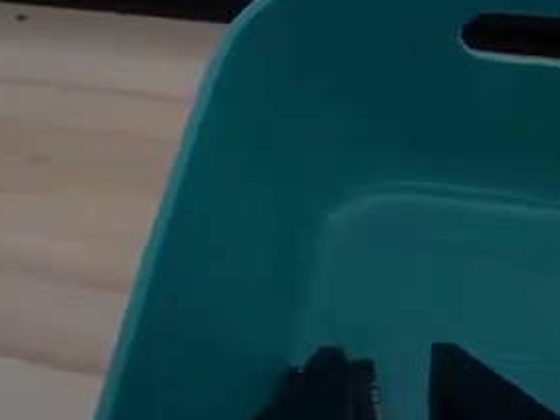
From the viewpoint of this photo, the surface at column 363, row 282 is 19 centimetres away.
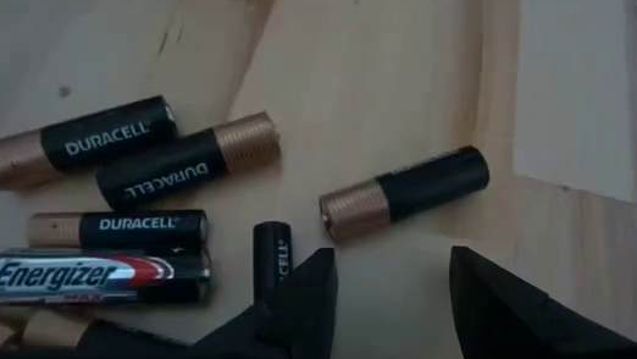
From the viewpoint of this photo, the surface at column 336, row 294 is 10 centimetres away.
